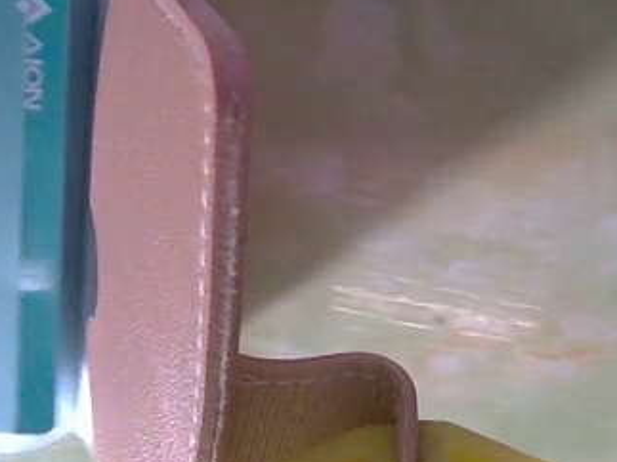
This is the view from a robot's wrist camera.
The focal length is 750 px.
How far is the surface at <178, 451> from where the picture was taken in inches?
4.0 inches

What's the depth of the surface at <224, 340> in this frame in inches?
3.7 inches

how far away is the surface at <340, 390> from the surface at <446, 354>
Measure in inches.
2.1 inches

